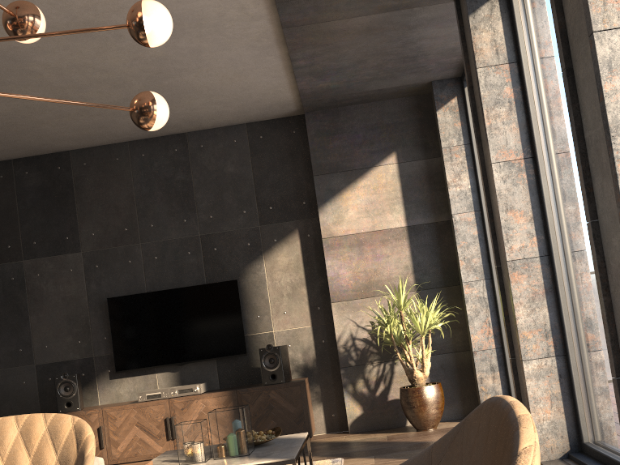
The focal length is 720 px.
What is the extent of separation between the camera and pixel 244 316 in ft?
22.3

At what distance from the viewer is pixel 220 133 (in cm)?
705

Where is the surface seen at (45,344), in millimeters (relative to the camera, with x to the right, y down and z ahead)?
(-2552, 1087, 6893)

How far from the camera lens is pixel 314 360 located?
21.9 ft

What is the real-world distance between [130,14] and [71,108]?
3.24 metres

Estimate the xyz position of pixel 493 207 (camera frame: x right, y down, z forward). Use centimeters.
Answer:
(118, -16, 462)

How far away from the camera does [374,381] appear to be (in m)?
6.43

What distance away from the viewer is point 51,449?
137 centimetres

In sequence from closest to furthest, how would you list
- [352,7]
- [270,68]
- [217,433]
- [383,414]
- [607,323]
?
[607,323] → [217,433] → [352,7] → [270,68] → [383,414]

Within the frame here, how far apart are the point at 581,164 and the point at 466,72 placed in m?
2.20

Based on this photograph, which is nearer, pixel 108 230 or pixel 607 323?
pixel 607 323

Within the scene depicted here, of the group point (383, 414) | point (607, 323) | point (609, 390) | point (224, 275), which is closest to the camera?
point (607, 323)

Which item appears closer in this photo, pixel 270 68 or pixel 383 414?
pixel 270 68

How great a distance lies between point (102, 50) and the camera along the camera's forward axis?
505cm

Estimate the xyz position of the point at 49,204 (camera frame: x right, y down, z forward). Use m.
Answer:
(-2.55, -0.27, 7.08)

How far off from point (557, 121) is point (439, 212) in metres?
2.68

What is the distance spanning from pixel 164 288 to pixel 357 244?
1.91 meters

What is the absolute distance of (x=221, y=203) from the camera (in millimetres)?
6959

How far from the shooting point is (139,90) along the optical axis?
5.85 meters

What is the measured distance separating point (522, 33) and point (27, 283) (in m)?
5.08

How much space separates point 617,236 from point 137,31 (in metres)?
2.06

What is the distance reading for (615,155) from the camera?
2.41 meters

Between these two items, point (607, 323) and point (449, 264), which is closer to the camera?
point (607, 323)
